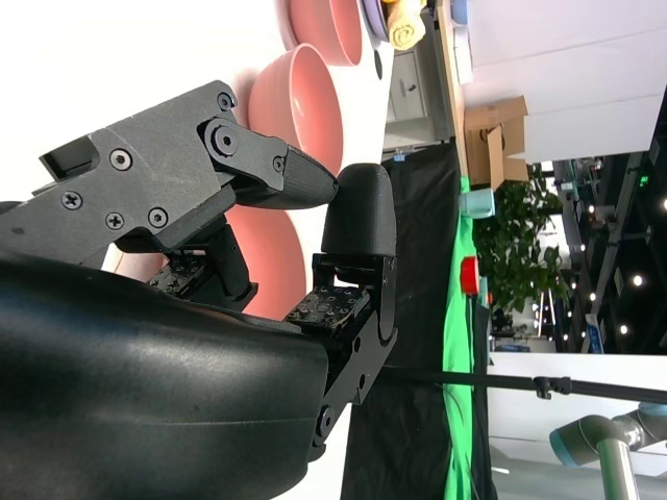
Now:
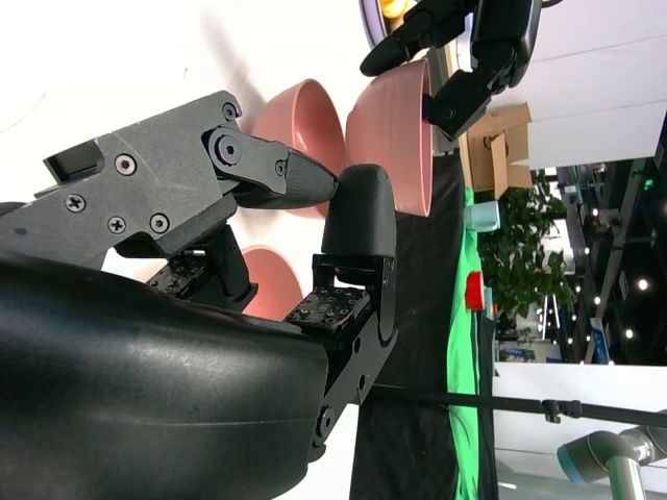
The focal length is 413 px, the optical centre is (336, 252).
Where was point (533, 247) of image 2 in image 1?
[529, 242]
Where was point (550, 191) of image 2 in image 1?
[547, 186]
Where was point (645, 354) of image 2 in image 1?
[639, 349]
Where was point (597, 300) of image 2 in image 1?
[593, 296]
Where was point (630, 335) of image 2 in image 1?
[624, 331]
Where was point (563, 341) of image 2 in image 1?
[558, 337]
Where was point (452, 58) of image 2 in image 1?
[449, 51]
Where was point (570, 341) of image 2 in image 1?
[566, 337]
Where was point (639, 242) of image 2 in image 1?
[634, 238]
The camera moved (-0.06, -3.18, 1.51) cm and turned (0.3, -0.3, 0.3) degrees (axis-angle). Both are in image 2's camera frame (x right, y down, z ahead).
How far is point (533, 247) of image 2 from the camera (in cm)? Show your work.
Match in image 1: (529, 242)
Lens distortion: small
Corrected for the turn = (529, 242) rotated by (-0.3, 0.3, -0.3) degrees = (532, 243)
Parallax in y = 243 - 247 = -4 px, too small to triangulate
Depth by eye: about 348.0 cm
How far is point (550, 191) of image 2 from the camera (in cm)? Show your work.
Match in image 1: (547, 186)
Lens distortion: small
Corrected for the turn = (547, 186) rotated by (-0.3, 0.3, -0.3) degrees = (549, 187)
Parallax in y = 187 - 191 = -4 px, too small to triangulate
Depth by eye: about 373.8 cm
